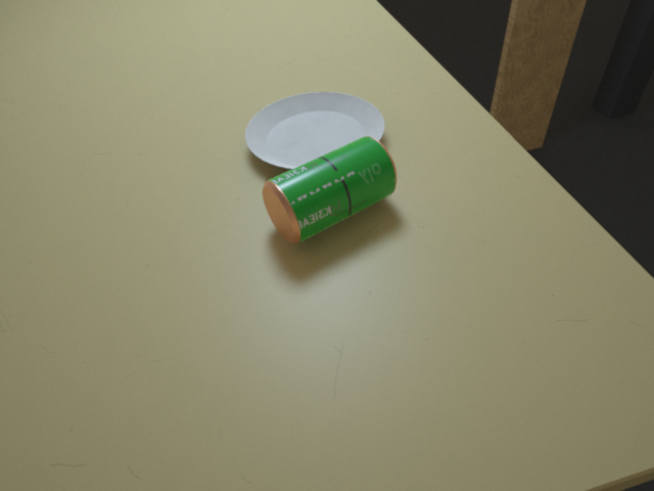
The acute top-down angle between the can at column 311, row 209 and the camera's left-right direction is 34 degrees.
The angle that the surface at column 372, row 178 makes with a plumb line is 28 degrees.
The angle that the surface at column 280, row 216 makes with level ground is 90 degrees.
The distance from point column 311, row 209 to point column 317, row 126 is 0.21 m.
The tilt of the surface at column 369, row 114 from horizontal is 34 degrees.
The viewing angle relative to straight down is 44 degrees.
